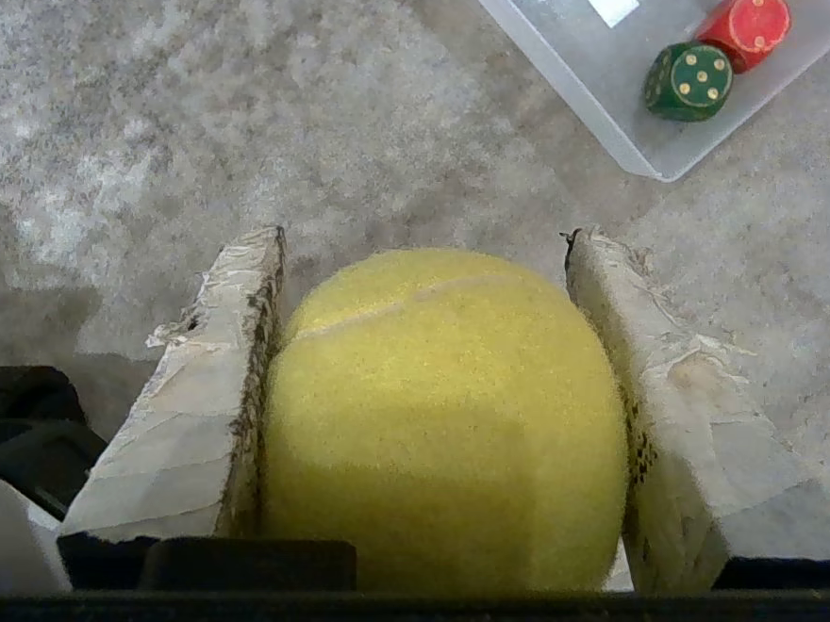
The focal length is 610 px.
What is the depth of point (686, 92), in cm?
45.8
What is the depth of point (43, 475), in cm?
32.8
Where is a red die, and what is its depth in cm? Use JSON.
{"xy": [745, 26], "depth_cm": 45.1}
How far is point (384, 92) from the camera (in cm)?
52.1
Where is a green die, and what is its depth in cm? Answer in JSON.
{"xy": [687, 88], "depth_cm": 45.7}
